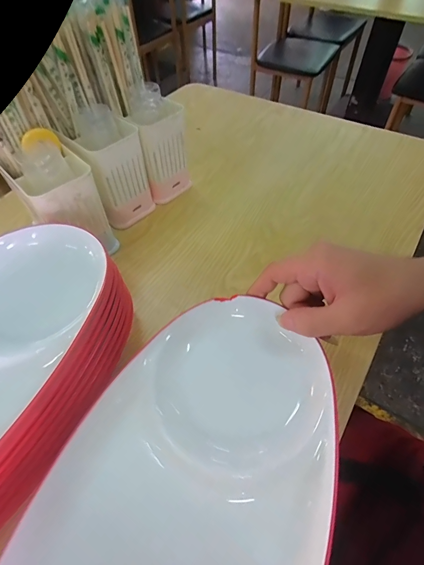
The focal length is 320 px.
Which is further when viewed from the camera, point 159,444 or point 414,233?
point 414,233

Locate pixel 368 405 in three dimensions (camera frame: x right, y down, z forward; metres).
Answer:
(0.502, 0.395, 1.035)

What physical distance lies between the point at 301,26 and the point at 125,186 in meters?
2.30

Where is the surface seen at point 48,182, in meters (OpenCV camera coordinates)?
(-0.182, -0.111, 0.356)

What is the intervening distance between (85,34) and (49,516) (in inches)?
18.79

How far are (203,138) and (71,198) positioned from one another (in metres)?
0.36

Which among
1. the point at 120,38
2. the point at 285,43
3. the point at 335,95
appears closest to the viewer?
the point at 120,38

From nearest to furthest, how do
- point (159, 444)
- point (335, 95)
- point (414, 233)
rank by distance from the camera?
1. point (159, 444)
2. point (414, 233)
3. point (335, 95)

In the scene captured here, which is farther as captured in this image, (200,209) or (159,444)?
(200,209)

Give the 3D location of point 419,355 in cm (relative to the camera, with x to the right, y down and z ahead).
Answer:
(71.8, 25.2, 111.3)

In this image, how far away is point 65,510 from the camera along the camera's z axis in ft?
0.72

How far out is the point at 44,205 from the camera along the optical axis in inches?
13.75

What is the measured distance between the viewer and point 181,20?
2017mm

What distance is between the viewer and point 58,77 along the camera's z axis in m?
0.38

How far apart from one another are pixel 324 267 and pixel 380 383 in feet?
3.27

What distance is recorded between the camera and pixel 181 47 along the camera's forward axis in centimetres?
216.5

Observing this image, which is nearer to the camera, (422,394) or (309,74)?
(422,394)

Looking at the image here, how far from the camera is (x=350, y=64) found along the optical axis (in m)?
2.19

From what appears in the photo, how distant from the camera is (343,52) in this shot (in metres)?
2.13

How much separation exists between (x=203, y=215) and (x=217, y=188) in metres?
0.07

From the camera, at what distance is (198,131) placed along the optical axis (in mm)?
649

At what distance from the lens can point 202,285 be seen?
1.395 feet

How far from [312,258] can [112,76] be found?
0.37 m
